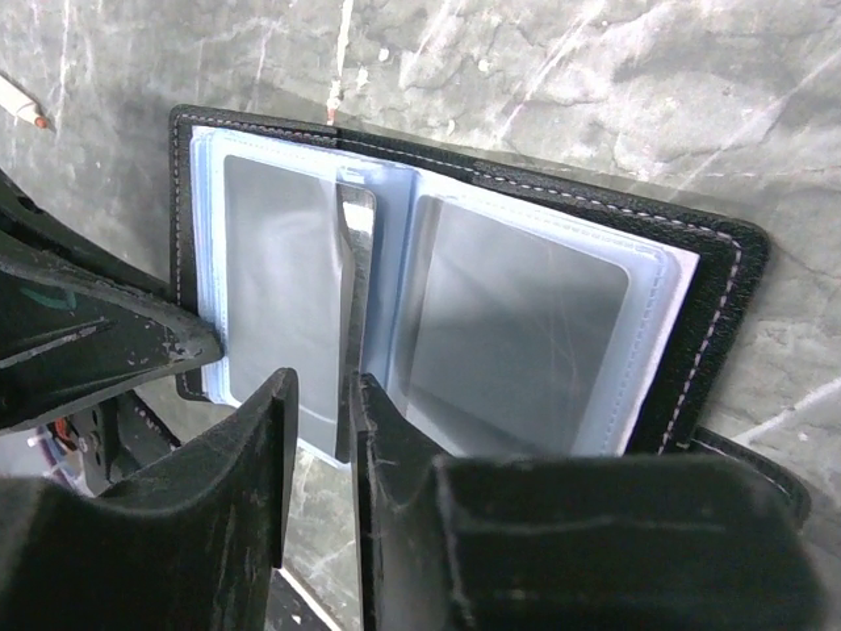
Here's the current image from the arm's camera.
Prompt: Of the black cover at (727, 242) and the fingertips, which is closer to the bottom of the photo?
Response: The fingertips

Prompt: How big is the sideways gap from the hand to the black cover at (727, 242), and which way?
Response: Right by 7.1 centimetres

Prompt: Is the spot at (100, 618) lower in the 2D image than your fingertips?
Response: Yes

